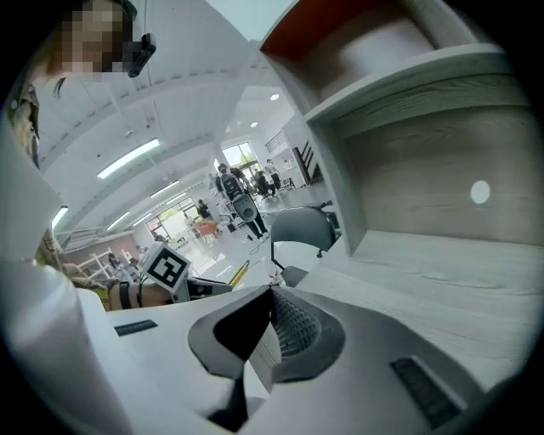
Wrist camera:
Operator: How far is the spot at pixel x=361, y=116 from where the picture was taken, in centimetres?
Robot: It's 20.1 cm away.
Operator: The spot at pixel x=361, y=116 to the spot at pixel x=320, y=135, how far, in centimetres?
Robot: Roughly 10.7 cm in a straight line.
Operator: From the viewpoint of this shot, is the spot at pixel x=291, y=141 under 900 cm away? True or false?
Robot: true
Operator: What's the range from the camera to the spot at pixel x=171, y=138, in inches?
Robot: That's 82.0 in.
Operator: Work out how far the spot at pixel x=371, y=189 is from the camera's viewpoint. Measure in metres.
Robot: Its depth is about 0.285 m.
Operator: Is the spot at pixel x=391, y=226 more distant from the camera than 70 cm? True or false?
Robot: false
